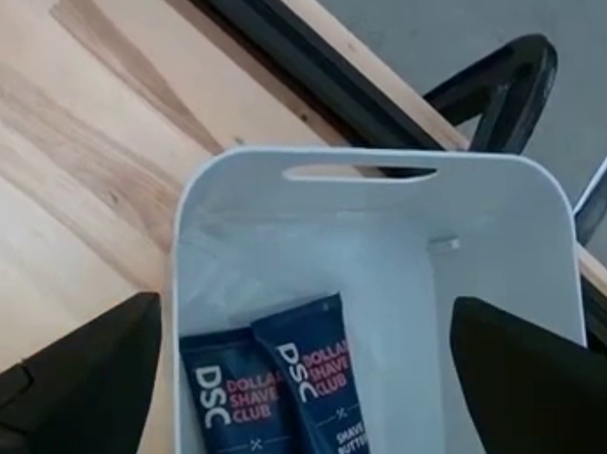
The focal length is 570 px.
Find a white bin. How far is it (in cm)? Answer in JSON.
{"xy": [290, 237], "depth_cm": 25.4}
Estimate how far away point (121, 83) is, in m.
0.25
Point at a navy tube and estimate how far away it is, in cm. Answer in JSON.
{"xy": [230, 374], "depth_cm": 23.4}
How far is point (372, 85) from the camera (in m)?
0.26
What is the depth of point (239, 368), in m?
0.23
